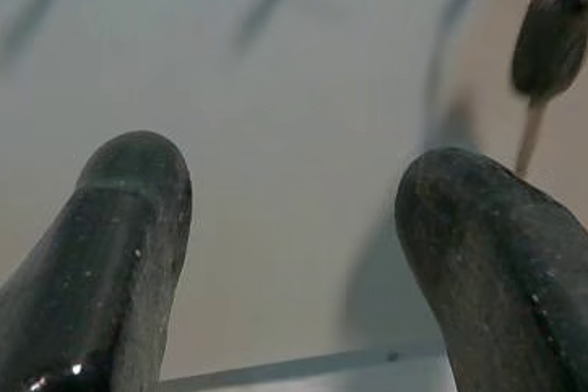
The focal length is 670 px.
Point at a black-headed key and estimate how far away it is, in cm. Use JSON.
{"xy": [551, 41], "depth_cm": 18.2}
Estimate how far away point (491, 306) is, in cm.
7.3
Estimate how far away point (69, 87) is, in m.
0.191
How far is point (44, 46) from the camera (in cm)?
18.6
